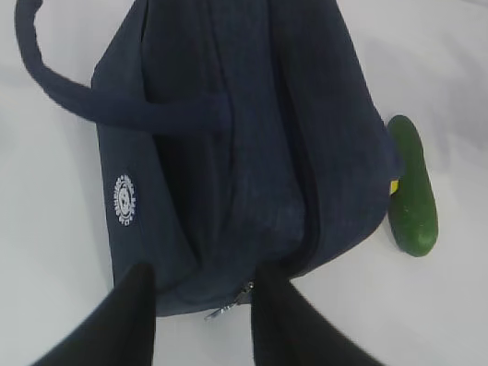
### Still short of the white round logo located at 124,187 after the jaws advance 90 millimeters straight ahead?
yes

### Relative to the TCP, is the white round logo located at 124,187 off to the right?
no

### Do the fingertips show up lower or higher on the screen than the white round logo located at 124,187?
lower

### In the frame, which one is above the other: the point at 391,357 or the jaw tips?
the jaw tips

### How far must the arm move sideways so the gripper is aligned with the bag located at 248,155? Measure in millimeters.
right by 20 millimeters

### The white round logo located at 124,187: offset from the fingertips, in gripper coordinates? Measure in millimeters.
left by 53 millimeters / down by 43 millimeters / forward by 186 millimeters

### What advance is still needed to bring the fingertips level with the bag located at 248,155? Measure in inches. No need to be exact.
4 inches

